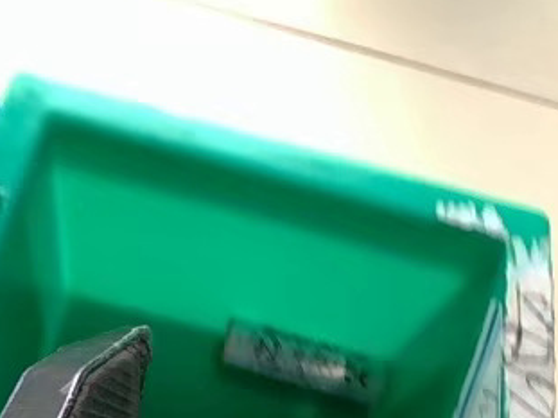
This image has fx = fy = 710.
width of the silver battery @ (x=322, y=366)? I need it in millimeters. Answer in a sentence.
The span of the silver battery @ (x=322, y=366) from edge to edge is 14 mm.

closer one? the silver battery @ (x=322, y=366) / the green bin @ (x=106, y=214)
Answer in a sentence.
Of the two, the silver battery @ (x=322, y=366) and the green bin @ (x=106, y=214), the one nearest the camera is the green bin.

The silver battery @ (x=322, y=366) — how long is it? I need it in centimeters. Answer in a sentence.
In real life, the silver battery @ (x=322, y=366) is about 4.8 cm long.

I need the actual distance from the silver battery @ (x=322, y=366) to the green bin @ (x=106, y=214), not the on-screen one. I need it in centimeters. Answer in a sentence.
The estimated distance from the green bin @ (x=106, y=214) to the silver battery @ (x=322, y=366) is 7.7 cm.

